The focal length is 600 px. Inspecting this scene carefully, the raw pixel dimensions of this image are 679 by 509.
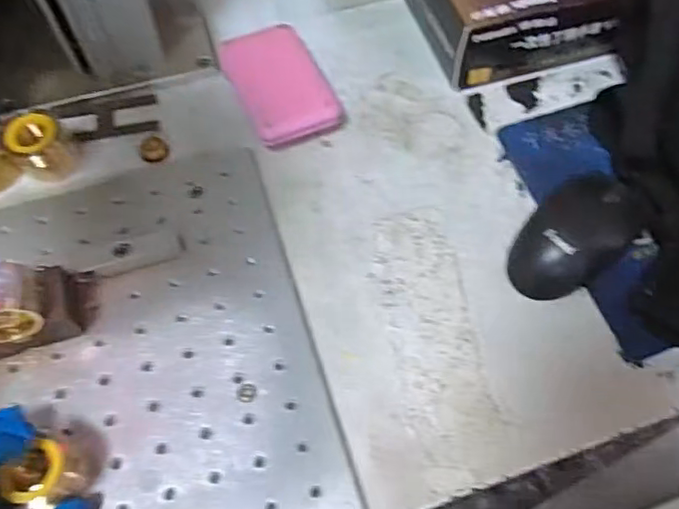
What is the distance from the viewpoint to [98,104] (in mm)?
483

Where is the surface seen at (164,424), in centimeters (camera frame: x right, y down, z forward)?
(-9.9, 9.7, 35.3)

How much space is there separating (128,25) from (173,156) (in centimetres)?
10.1

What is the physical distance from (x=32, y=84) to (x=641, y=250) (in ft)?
1.519

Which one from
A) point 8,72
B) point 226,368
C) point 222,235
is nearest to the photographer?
point 226,368

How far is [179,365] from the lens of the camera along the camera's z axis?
367mm

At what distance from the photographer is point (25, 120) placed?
0.414 m

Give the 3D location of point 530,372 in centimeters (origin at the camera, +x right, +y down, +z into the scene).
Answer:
(11.8, 7.3, 36.9)

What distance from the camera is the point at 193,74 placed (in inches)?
19.02

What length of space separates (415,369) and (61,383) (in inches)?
8.30

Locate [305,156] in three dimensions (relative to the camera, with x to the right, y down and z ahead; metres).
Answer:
(-0.025, -0.073, 0.447)

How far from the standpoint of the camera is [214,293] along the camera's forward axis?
0.391m

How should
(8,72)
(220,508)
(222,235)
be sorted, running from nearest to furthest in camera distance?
(220,508) → (222,235) → (8,72)

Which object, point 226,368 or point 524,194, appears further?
point 524,194

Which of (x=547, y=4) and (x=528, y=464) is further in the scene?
(x=547, y=4)

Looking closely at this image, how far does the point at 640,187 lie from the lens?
1.341ft

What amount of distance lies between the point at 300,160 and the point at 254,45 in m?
0.101

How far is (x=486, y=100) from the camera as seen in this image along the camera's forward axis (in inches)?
18.50

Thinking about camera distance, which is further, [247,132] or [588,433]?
[247,132]

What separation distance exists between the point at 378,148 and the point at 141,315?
0.205m

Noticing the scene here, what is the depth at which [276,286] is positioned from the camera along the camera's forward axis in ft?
1.293

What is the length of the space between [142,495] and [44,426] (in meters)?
0.070

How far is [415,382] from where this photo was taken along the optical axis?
0.367 meters
